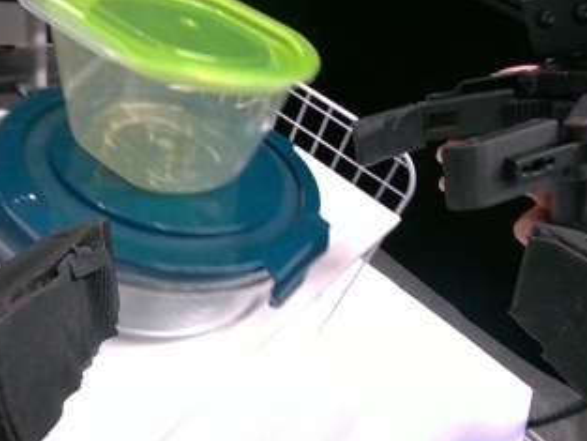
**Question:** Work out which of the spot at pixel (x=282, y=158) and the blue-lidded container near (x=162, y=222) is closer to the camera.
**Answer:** the blue-lidded container near (x=162, y=222)

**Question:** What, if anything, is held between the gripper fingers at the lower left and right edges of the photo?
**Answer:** The gripper does not appear to be holding anything.

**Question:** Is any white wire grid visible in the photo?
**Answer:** Yes, it is.

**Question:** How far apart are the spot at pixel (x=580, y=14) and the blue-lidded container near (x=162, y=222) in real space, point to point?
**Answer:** approximately 19.4 centimeters

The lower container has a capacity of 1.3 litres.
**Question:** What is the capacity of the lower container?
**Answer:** The lower container has a capacity of 1.3 litres.

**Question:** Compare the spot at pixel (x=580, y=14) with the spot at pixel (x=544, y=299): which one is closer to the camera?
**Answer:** the spot at pixel (x=544, y=299)

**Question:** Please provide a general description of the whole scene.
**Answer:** A clear container with a bright green lid rests on top of a wider clear container with a dark blue lid, both on a white surface. Part of a white wire grid is visible behind them. Black gripper fingers appear at the lower left and right edges, and another black gripper-like device is at the upper right against a dark background.

